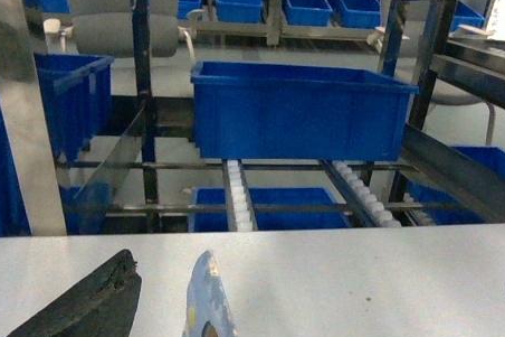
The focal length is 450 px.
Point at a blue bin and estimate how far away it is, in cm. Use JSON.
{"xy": [257, 111], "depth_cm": 91.3}
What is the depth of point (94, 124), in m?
0.994
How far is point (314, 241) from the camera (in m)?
0.523
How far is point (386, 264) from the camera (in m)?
0.503
